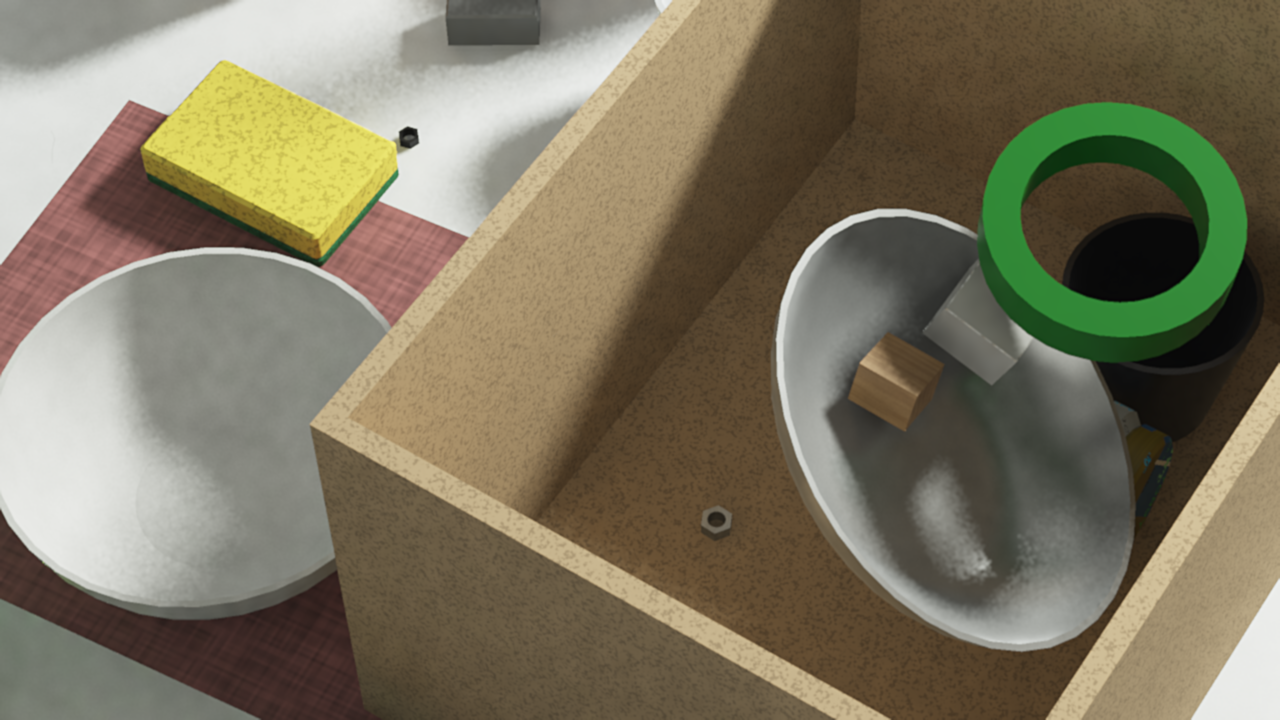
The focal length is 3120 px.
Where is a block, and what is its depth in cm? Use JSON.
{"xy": [896, 381], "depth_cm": 125.6}
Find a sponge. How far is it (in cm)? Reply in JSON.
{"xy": [271, 162], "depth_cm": 148.2}
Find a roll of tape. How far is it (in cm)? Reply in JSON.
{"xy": [1143, 151], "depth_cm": 127.8}
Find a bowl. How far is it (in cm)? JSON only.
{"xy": [972, 471], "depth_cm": 130.3}
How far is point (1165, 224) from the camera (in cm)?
138.8
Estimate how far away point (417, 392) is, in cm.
120.8
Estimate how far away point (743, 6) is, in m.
1.321
